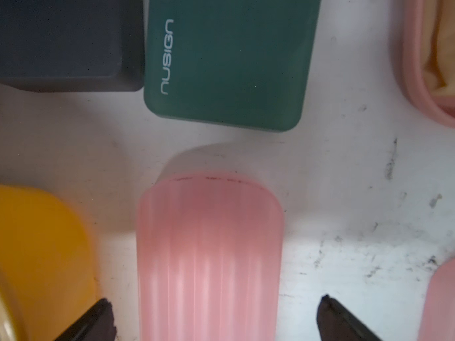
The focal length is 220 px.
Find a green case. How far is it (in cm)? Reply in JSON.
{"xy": [230, 41], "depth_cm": 9.1}
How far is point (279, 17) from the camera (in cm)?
8.9
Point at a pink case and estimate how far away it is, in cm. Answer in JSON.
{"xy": [210, 220], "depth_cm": 11.3}
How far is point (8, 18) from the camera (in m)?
0.092
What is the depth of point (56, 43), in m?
0.093
